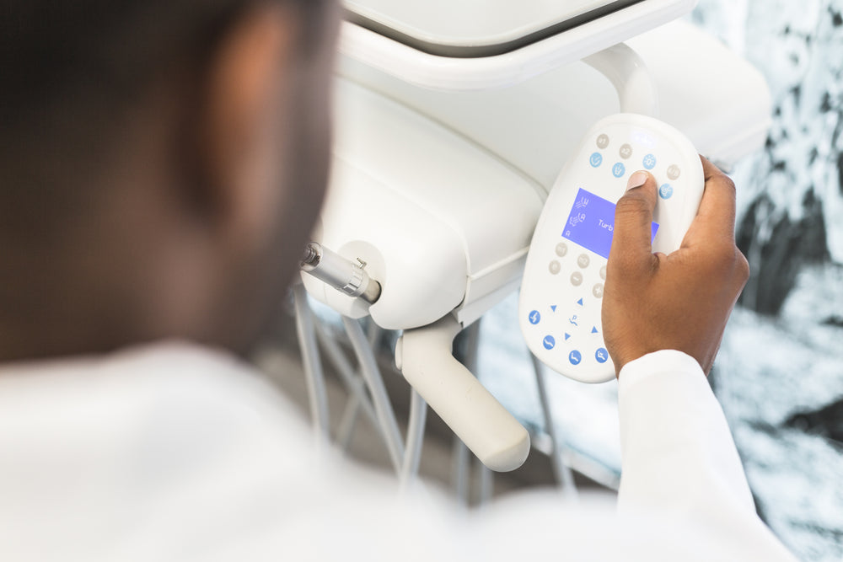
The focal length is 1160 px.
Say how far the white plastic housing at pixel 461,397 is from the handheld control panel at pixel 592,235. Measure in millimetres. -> 146 mm.
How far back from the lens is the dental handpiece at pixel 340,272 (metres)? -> 0.800 m.
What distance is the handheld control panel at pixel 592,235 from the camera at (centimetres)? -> 81.5 cm.
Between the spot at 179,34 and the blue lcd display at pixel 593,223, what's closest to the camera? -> The spot at 179,34.
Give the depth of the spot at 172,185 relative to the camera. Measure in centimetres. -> 49.5 cm.
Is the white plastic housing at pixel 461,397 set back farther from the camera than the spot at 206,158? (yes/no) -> Yes.
